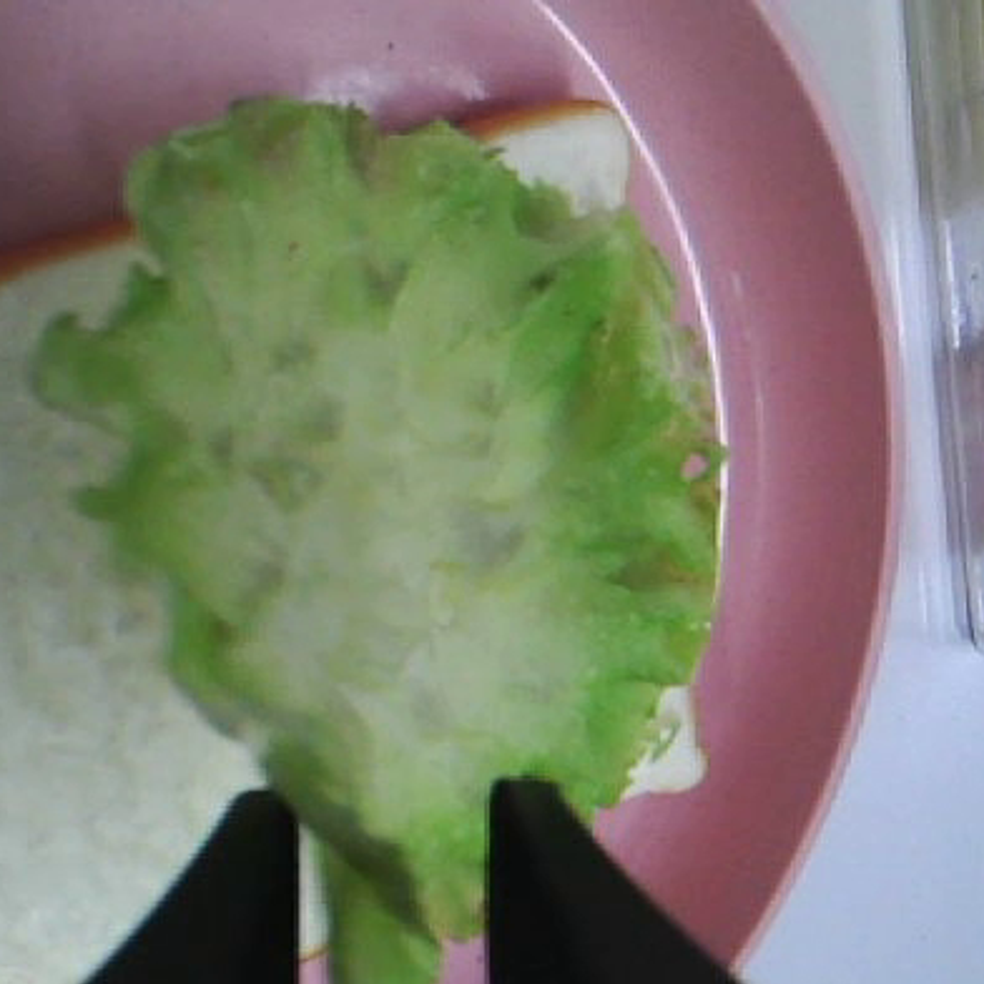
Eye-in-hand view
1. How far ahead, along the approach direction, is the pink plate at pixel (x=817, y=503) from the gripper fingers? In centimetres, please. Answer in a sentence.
The fingertips would draw level with the pink plate at pixel (x=817, y=503) after a forward move of 9.1 centimetres.
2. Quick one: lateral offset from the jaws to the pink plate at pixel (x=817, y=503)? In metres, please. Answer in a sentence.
Lining my fingers up with the pink plate at pixel (x=817, y=503) takes a sideways move of 0.072 metres right.
